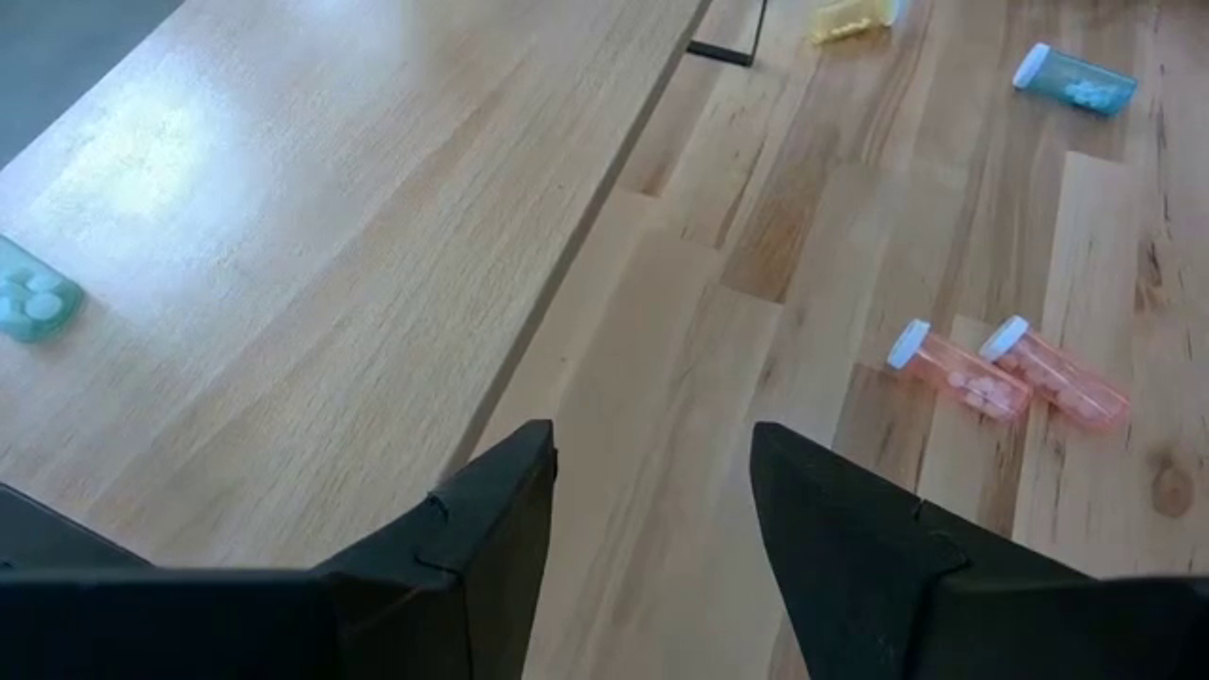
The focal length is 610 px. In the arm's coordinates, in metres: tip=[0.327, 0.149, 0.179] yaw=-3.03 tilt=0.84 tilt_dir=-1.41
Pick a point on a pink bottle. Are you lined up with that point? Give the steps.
Pink bottle: pixel (926, 356)
Where the gripper would land if it went straight down: (654, 585)
Error right in the image: about 0.145 m
Error up in the image: about 0.110 m
Image right, in the arm's axes = (cos(yaw), sin(yaw)) = (cos(-3.03), sin(-3.03)) = (-0.994, -0.111)
Image up, in the arm's axes = (-sin(yaw), cos(yaw)) = (0.111, -0.994)
Move = error right * image right + error up * image up = 0.145 * (-0.994, -0.111) + 0.110 * (0.111, -0.994) = (-0.132, -0.125) m
Goal = tip + move = (0.327, 0.149) + (-0.132, -0.125) = (0.195, 0.024) m
Length of the move = sqrt((-0.132)^2 + (-0.125)^2) = 0.182 m
Lined up (within 0.02 m)? 0.182 >= 0.02, so no
